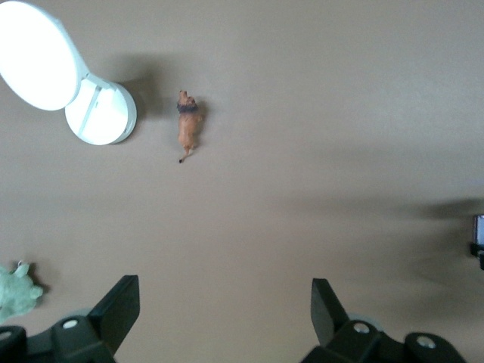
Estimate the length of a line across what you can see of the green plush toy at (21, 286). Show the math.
Actual span ≈ 11.1 cm
Endpoints: (21, 261), (21, 314)
Apparent span = 314 - 261 = 53 px
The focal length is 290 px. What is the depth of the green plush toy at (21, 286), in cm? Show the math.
Distance from the camera = focal length × actual span / apparent span = 290 × 11.1 / 53 = 60.7 cm
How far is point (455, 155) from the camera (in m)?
0.525
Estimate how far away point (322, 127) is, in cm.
53.2
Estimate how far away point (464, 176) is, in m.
0.531
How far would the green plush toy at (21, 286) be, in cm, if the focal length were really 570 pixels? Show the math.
Distance from the camera = focal length × actual span / apparent span = 570 × 11.1 / 53 = 119.4 cm
